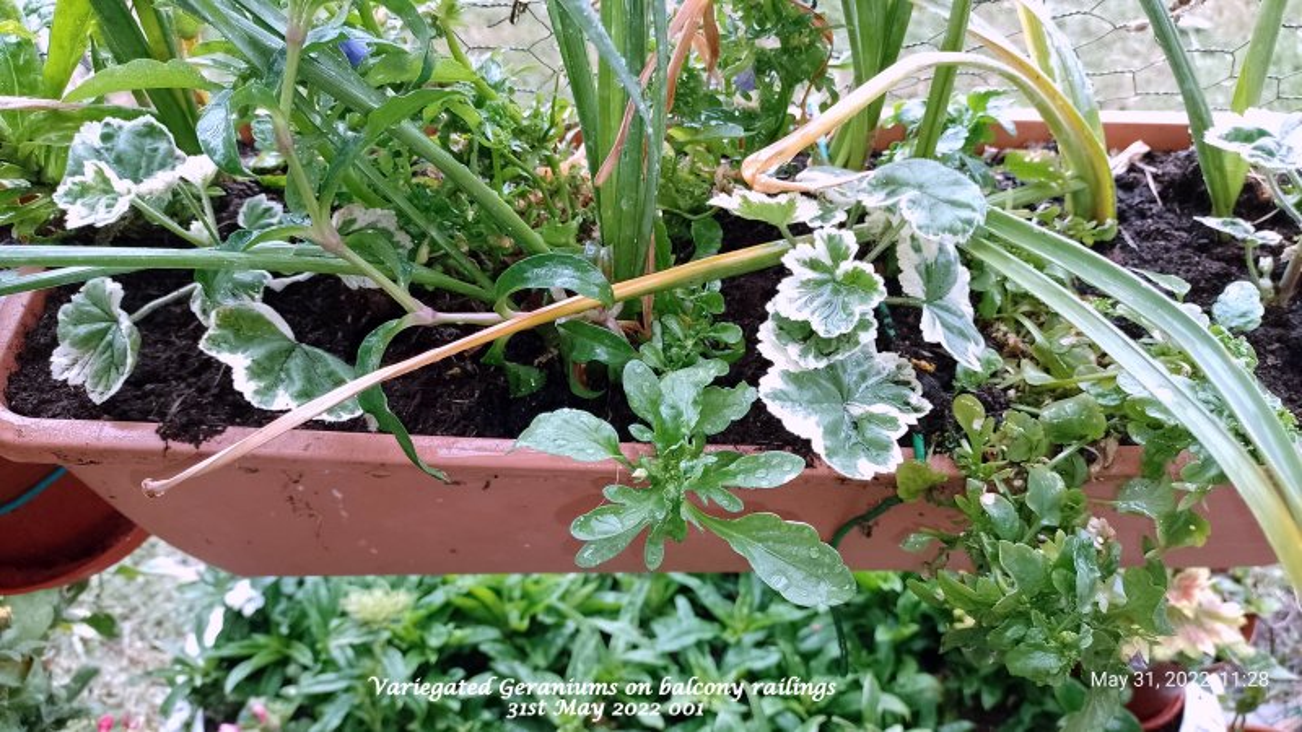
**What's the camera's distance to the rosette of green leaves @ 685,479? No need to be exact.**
47 cm.

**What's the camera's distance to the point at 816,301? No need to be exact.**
49 cm.

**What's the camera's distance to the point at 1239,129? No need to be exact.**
54 cm.

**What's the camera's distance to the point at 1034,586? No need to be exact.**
47 cm.

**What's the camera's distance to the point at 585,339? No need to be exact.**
51 cm.

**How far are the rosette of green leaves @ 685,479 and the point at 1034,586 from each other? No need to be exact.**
12 cm.

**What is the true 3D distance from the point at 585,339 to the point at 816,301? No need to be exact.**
9 cm.

